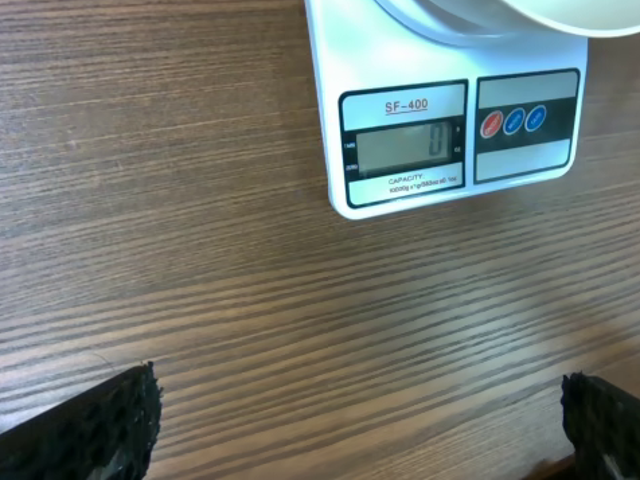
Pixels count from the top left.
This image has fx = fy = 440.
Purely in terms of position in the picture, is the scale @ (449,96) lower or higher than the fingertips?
Higher.
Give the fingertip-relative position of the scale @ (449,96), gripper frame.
0.038m right, 0.041m up and 0.152m forward.
